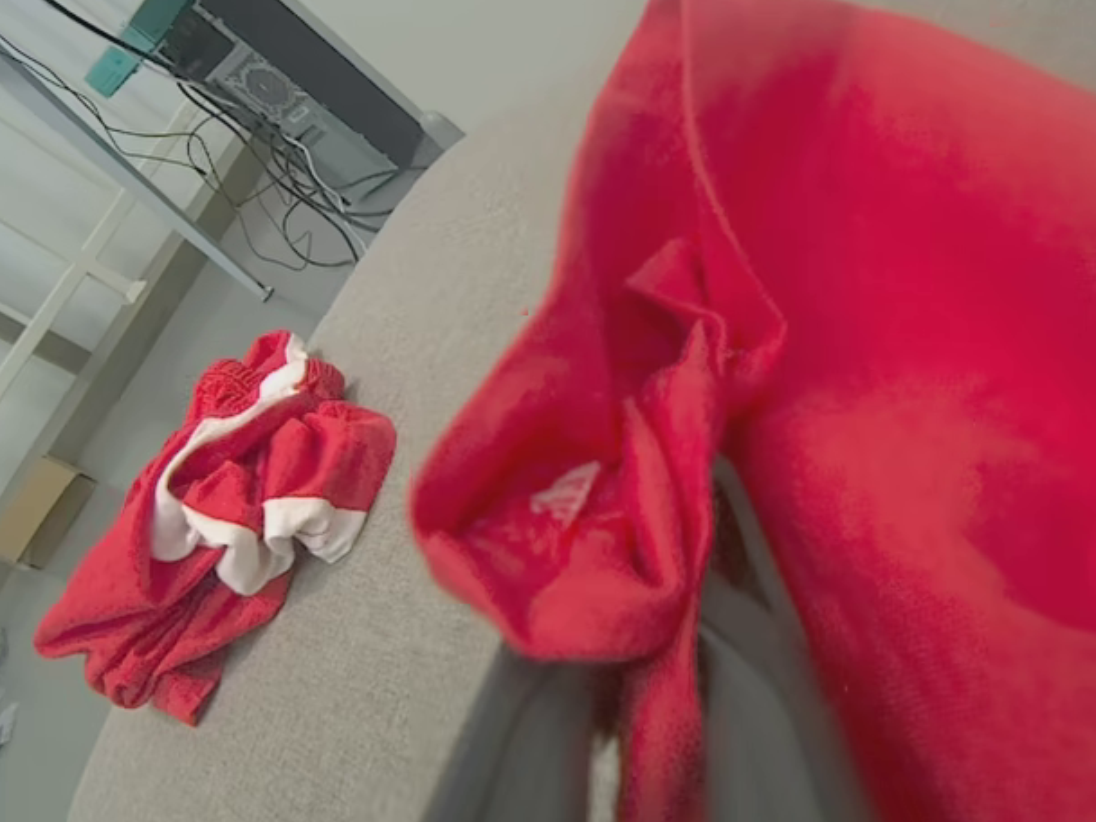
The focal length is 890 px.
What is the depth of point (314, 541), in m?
0.303
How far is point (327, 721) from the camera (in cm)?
26.7
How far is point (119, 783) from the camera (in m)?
0.365
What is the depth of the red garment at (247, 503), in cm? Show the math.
True size ~ 14.8 cm
Endpoints: (117, 704), (335, 370)
Size in the image = sqrt((335 - 117)**2 + (704 - 370)**2) = 399 px
Distance = focal length * true size / size in the image = 890 * 14.8 / 399 = 33.0 cm
